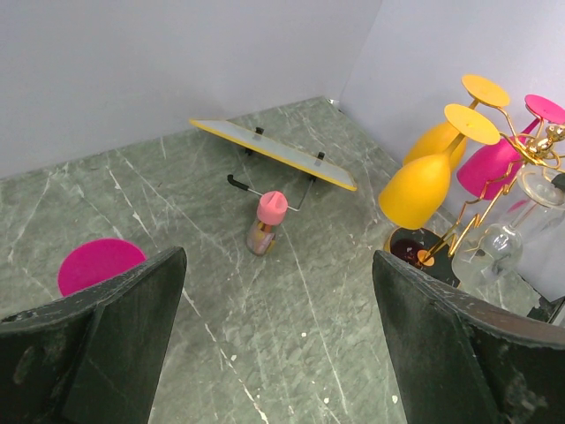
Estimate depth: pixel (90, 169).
0.613 m.
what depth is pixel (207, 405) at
0.437 m.
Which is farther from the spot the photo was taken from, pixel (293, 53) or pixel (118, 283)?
Pixel (293, 53).
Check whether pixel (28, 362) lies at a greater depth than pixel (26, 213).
No.
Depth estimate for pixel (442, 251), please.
0.679 m.
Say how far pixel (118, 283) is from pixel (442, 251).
0.684 m.
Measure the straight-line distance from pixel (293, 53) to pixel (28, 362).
0.795 m.
